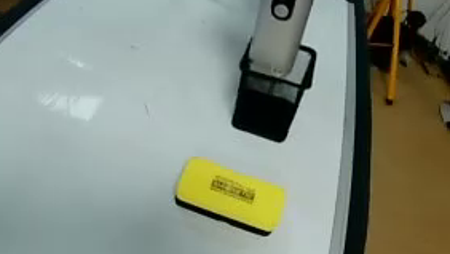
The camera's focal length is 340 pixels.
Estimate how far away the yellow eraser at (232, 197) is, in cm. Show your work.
Actual size ≈ 10.9 cm
Edges: (181, 178), (281, 215)
Size in the image = √((281 − 181)² + (215 − 178)²) = 107 px
Depth = focal length × actual size ÷ size in the image = 340 × 10.9 ÷ 107 = 34.6 cm
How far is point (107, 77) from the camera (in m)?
0.432
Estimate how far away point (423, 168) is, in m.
1.553
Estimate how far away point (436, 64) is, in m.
2.209
